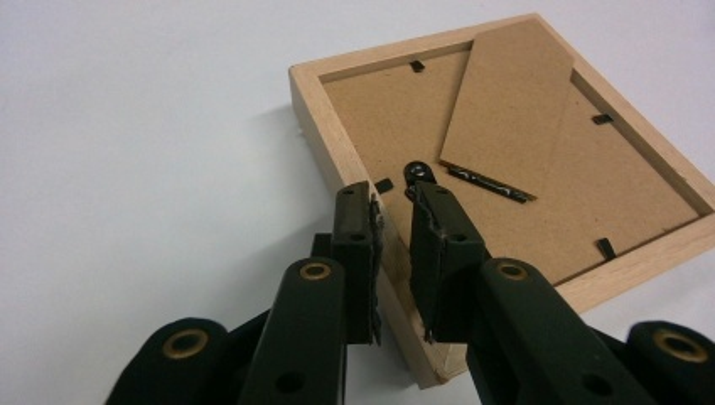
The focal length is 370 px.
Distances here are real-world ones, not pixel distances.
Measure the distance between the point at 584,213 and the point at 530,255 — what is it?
0.03 m

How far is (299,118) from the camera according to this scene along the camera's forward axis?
0.16 metres

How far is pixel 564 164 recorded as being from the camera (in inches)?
5.71

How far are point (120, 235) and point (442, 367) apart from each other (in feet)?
0.40

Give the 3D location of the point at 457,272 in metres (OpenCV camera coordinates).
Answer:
(0.021, 0.015, 0.077)

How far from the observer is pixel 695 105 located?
0.622ft

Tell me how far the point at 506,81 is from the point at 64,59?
0.700 ft

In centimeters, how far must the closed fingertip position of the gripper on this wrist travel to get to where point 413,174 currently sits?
2.9

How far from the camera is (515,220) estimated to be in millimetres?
126

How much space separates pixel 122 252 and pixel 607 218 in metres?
0.18

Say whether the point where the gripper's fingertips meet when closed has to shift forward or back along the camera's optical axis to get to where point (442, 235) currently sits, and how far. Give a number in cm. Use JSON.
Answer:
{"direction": "back", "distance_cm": 3.6}

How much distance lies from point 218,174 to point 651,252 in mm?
159

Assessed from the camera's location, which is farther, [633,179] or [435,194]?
[633,179]

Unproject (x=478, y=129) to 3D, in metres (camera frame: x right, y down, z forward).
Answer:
(0.048, -0.030, 0.146)

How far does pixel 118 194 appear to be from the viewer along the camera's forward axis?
145 mm

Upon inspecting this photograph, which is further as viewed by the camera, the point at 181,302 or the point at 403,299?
the point at 181,302

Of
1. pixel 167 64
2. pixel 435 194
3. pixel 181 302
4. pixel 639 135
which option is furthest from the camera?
pixel 167 64

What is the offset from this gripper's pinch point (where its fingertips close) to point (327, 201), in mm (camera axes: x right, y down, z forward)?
(-22, -8, 35)

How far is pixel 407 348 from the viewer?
0.11m

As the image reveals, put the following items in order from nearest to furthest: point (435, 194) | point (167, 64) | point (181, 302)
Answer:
point (435, 194) → point (181, 302) → point (167, 64)

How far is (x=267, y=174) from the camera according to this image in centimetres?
15.4

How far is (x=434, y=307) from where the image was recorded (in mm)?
80

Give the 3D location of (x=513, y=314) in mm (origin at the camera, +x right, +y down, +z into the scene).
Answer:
(25, 18, 60)

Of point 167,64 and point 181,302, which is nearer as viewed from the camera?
point 181,302

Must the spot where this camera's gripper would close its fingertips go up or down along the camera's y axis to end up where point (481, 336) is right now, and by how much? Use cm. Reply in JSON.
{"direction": "down", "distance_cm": 1.9}

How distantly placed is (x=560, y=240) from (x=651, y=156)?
0.210 feet

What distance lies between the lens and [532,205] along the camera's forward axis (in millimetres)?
131
